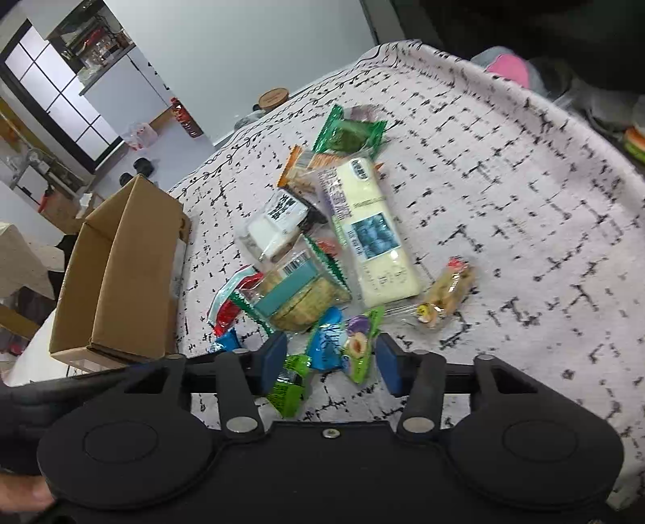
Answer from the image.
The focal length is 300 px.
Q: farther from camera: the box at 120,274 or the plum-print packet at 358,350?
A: The box.
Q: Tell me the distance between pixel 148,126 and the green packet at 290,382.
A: 244.0 centimetres.
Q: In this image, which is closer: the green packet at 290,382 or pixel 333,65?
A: The green packet at 290,382.
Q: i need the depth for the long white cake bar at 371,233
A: 20.9 centimetres.
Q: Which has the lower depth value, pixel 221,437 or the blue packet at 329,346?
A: Pixel 221,437.
